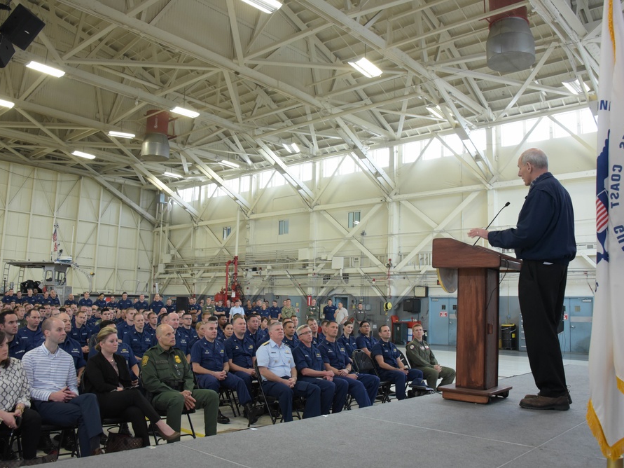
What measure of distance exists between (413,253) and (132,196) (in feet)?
57.1

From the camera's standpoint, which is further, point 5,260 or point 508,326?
point 5,260

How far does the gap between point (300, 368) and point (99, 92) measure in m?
15.2

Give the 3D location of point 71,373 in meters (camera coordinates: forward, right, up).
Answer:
(4.65, -2.19, -1.28)

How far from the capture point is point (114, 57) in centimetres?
1709

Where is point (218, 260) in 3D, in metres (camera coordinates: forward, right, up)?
(25.07, -4.64, -1.33)

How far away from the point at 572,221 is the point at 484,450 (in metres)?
1.52

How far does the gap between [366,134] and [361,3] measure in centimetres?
929

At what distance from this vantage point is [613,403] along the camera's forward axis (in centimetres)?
167

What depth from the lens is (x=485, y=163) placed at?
54.0ft

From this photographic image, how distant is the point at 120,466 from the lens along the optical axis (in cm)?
177

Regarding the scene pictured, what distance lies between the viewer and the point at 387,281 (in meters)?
18.8

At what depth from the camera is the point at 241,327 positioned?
7.20 m

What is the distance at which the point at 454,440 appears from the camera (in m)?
2.13

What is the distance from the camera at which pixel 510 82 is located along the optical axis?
1332 centimetres

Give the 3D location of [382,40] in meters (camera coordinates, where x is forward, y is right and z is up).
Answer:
(11.43, 1.59, 4.38)

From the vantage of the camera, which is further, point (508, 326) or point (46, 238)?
point (46, 238)

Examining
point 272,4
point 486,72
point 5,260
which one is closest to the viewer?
point 272,4

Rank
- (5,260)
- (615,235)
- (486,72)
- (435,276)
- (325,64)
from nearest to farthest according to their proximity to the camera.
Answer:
(615,235)
(325,64)
(486,72)
(435,276)
(5,260)

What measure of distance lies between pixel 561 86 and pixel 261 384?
13576mm

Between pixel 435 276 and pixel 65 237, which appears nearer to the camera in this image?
pixel 435 276

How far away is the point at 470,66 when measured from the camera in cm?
1494

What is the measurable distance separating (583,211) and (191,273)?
18.5 meters
